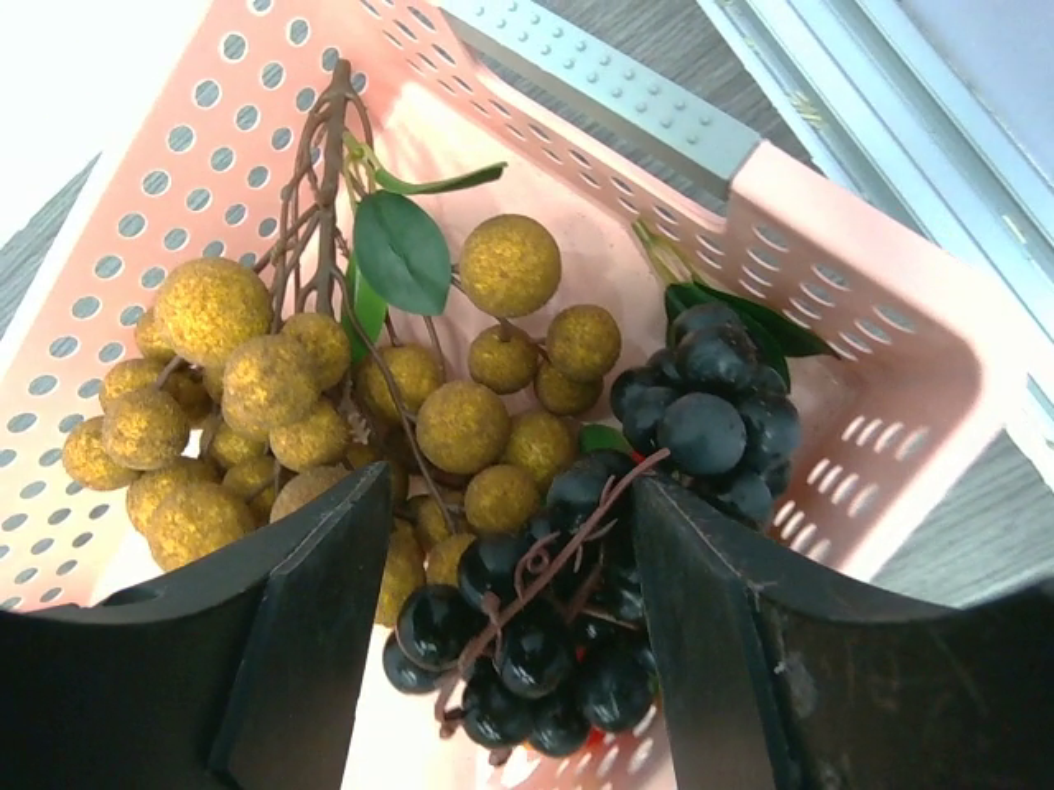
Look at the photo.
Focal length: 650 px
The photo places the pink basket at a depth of 14.2 centimetres.
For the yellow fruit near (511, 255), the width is 2.6 centimetres.
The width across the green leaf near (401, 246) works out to 2.7 centimetres.
